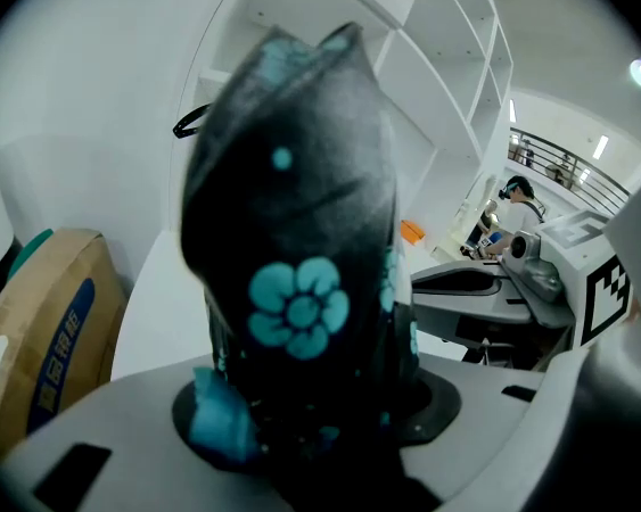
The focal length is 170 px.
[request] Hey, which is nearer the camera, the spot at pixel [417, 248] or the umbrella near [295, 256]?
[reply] The umbrella near [295, 256].
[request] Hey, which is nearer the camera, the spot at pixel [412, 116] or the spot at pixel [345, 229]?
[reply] The spot at pixel [345, 229].
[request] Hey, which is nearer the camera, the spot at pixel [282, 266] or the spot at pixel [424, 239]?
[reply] The spot at pixel [282, 266].
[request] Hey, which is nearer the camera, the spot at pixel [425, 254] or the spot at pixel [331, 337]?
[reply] The spot at pixel [331, 337].
